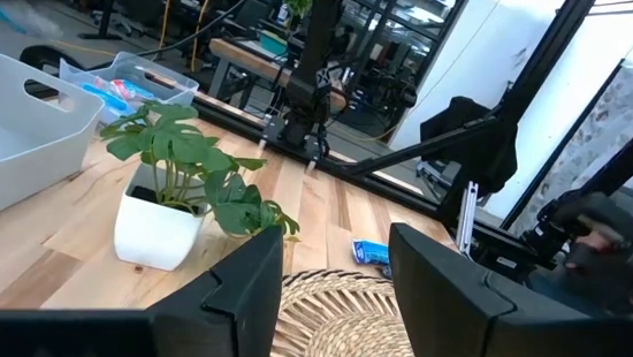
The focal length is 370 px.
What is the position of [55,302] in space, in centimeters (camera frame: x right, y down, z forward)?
(-17.7, 8.4, 24.5)

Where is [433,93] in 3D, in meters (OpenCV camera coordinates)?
(1.357, -0.986, 4.370)

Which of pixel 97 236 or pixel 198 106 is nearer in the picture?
pixel 97 236

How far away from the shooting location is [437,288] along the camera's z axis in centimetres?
7.5

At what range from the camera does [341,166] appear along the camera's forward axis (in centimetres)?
79.0

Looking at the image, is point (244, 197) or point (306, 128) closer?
point (244, 197)

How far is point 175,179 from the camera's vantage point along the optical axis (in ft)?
0.96

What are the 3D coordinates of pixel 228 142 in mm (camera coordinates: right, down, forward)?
(-167, -69, 702)

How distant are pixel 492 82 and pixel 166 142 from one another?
472.6 centimetres

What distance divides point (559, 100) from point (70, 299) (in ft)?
14.18

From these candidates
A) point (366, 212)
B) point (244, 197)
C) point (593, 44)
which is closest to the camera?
point (244, 197)

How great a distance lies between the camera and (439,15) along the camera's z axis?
4.04 metres

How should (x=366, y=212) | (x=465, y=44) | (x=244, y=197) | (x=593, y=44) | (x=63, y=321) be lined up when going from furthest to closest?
(x=465, y=44)
(x=593, y=44)
(x=366, y=212)
(x=244, y=197)
(x=63, y=321)

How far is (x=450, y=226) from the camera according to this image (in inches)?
32.09

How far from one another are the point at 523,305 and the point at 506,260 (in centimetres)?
89.7

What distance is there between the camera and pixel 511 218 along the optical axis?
3697mm

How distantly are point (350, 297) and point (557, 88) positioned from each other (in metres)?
4.17

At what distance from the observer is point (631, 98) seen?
2.75m

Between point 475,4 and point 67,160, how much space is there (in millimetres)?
4615

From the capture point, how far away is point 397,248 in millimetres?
98

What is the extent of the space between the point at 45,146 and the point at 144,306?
6.53 inches

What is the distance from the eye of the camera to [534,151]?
3.75m

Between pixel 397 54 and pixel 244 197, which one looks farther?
pixel 397 54
